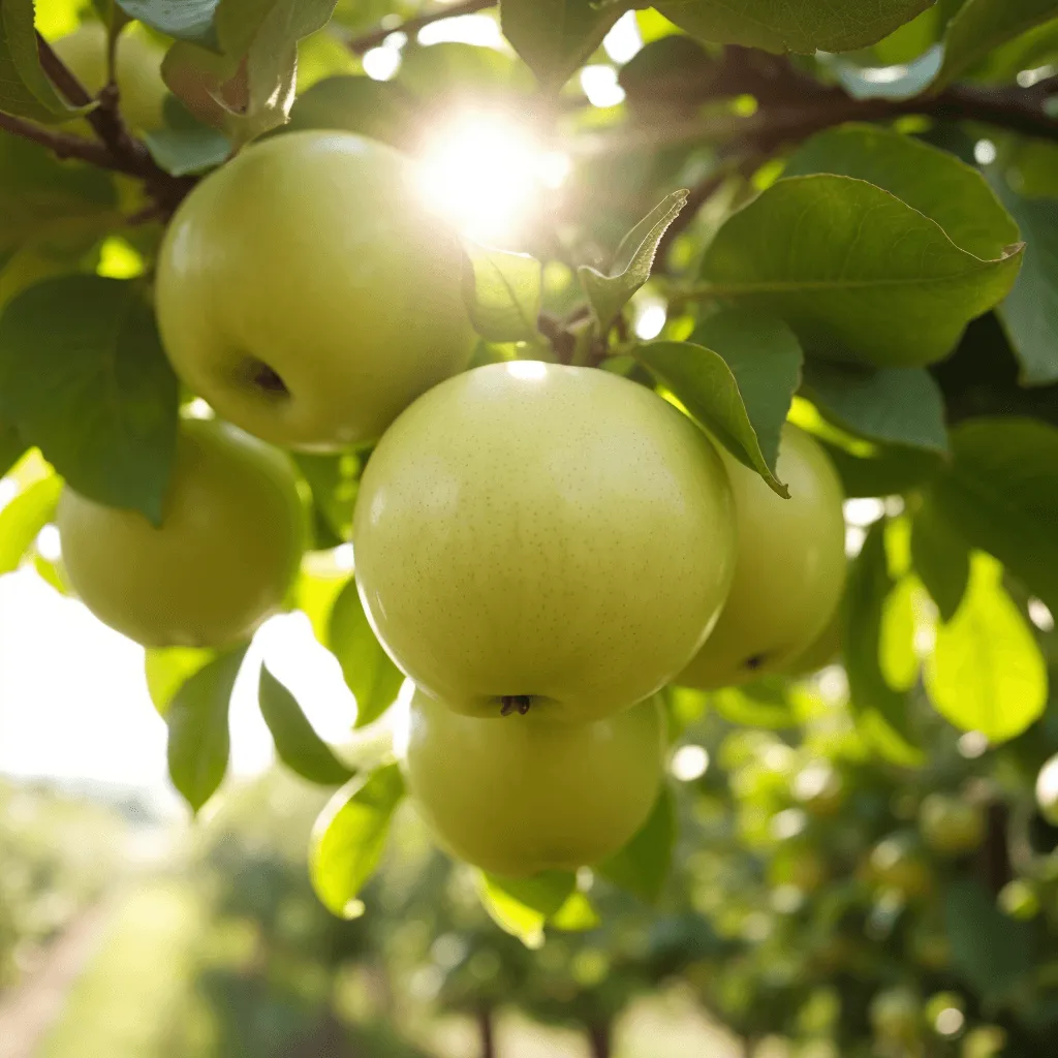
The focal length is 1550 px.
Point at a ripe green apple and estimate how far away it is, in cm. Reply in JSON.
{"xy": [542, 541], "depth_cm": 30.8}
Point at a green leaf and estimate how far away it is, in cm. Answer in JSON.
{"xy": [853, 272], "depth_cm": 35.3}
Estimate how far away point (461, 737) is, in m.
0.386
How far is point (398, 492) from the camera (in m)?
0.318
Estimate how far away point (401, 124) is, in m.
0.394
